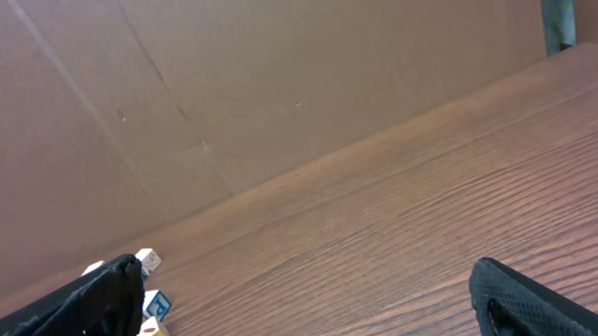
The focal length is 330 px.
axial distance tip to the blue-faced cube at <157, 306>: 21.5 centimetres
the blue-faced cube at <157, 306> left/right from fingers: left: 19.7 centimetres
wrist-cam vertical offset from the tool axis to the blue-faced cube at <157, 306>: down: 27.0 centimetres
